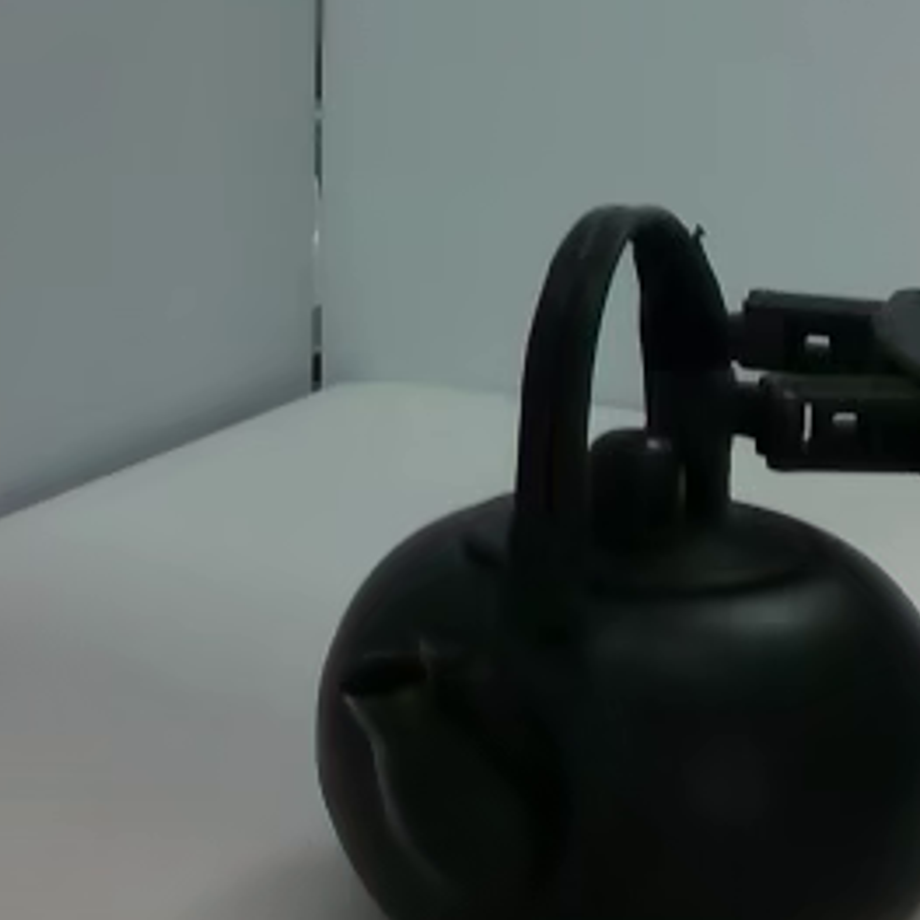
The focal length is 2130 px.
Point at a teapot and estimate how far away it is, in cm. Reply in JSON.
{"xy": [641, 739], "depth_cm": 39.9}
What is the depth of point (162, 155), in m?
0.863
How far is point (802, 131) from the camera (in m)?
0.887
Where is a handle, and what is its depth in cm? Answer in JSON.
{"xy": [680, 302], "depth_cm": 46.7}
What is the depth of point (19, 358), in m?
0.789
